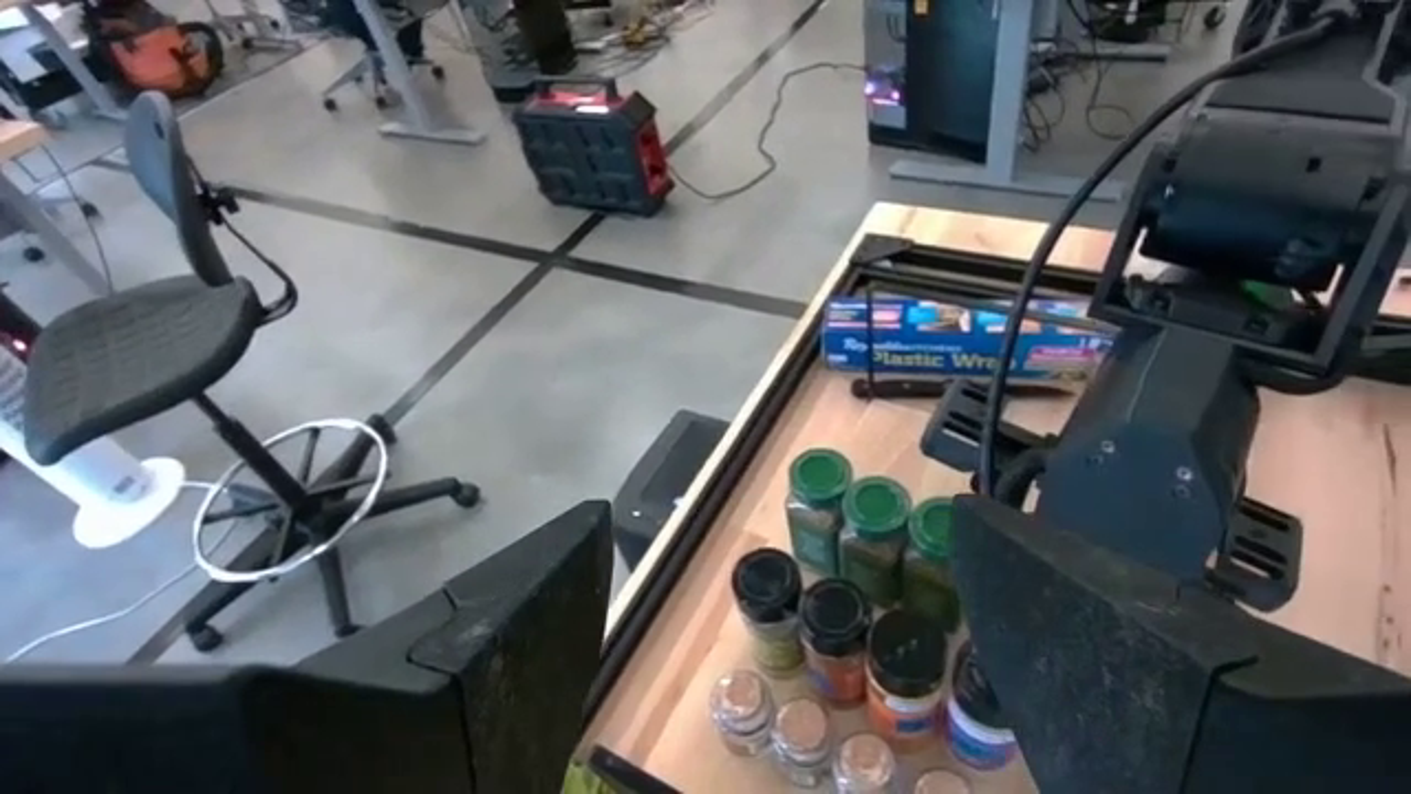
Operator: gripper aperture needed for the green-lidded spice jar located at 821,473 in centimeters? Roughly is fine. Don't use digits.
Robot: Four centimetres.
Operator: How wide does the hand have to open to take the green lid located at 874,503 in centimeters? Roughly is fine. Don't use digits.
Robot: Four centimetres.
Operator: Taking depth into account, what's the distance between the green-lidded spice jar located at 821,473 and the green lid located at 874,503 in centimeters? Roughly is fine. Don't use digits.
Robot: Four centimetres.
